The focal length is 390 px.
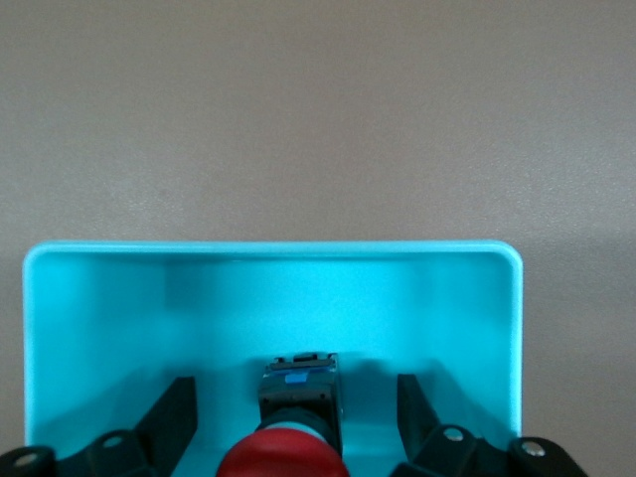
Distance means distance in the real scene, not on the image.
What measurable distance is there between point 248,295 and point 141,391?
0.064 metres

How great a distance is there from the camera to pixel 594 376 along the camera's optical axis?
17.3cm

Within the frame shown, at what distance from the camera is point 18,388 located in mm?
197

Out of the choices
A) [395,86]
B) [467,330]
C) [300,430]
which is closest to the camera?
[300,430]

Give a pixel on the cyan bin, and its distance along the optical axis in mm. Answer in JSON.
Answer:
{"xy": [89, 309], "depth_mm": 140}

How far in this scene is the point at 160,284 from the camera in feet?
0.610

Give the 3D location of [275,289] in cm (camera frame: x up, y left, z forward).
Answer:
(-2.2, 2.2, 18.5)

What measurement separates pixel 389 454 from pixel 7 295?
0.207m

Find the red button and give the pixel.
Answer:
(285, 464)

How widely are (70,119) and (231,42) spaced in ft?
0.297

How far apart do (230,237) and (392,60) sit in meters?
0.113

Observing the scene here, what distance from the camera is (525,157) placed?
0.572 feet

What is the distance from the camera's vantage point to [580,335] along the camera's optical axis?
17.4 centimetres

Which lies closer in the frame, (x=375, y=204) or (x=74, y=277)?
(x=74, y=277)

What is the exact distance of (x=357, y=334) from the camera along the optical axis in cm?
18.2

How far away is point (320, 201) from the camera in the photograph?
0.182 m

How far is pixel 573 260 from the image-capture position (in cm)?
17.3

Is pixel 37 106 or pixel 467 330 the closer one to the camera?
pixel 467 330

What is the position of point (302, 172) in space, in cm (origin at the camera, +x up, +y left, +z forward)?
(3.3, 0.9, 18.3)
